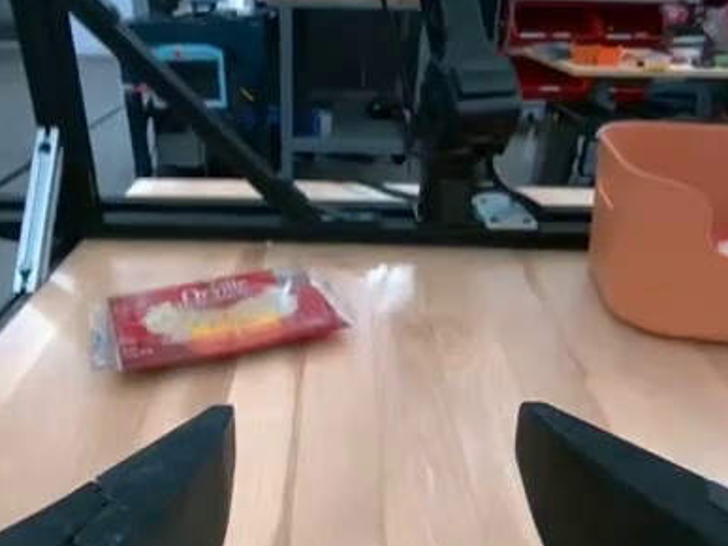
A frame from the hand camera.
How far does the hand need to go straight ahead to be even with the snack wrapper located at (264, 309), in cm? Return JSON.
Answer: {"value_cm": 32}
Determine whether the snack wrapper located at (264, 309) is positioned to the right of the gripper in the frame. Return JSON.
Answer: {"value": false}
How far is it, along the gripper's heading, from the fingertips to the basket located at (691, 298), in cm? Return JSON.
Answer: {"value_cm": 30}
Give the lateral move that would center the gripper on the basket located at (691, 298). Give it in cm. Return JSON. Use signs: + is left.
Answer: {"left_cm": -24}
